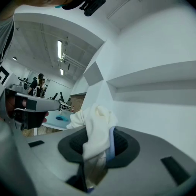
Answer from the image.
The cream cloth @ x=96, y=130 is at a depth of 3.3 inches.
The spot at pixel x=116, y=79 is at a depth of 18.3 inches.
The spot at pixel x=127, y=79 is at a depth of 15.8 inches.
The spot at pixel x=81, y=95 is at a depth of 72.9 inches.
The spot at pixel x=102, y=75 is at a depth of 21.0 inches.
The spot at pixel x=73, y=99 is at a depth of 117.2 inches.
